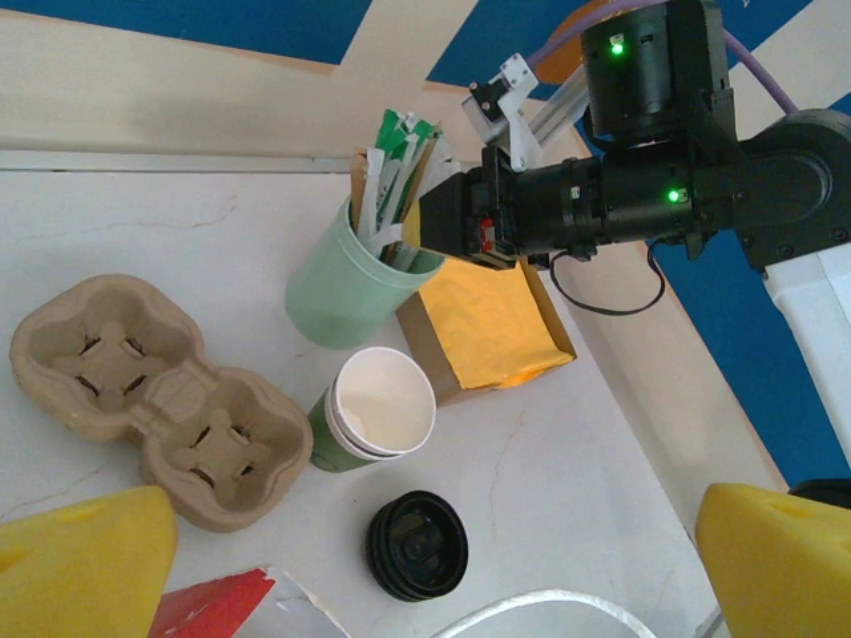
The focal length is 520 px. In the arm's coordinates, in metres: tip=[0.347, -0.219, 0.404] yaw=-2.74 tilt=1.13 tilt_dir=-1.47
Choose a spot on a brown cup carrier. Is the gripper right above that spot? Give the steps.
Brown cup carrier: pixel (108, 355)
Where the gripper would land: (241, 591)
Gap right in the picture: about -0.081 m
Gap up in the picture: about 0.179 m
Picture right, in the arm's axes = (cos(yaw), sin(yaw)) = (cos(-2.74), sin(-2.74)) = (-0.920, -0.391)
Picture up, in the arm's axes = (-sin(yaw), cos(yaw)) = (0.391, -0.920)
Move = gap right * picture right + gap up * picture up = -0.081 * (-0.920, -0.391) + 0.179 * (0.391, -0.920) = (0.145, -0.133) m
New position = tip + move = (0.347, -0.219) + (0.145, -0.133) = (0.492, -0.352) m
Distance to move = sqrt(0.145^2 + (-0.133)^2) = 0.197 m
Lined up (within 0.02 m)? 0.197 >= 0.02, so no
